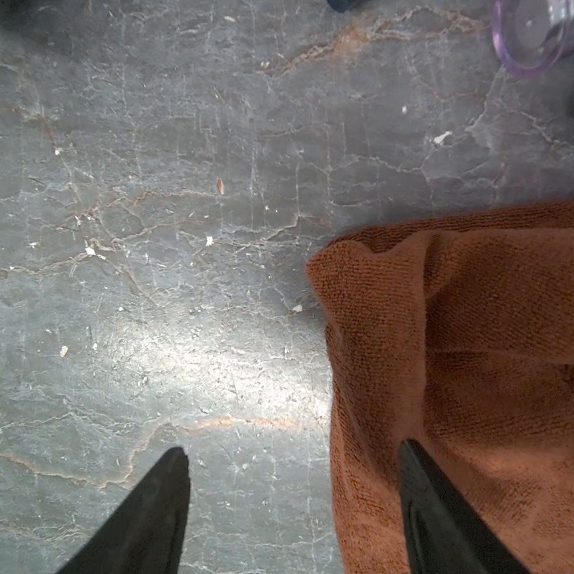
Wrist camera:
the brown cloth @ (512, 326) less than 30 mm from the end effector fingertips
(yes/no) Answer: No
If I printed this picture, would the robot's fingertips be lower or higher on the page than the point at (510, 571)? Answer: Higher
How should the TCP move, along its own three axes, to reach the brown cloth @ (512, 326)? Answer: Right: 71 mm, up: 30 mm, forward: 30 mm
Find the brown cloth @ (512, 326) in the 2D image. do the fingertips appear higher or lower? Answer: Lower
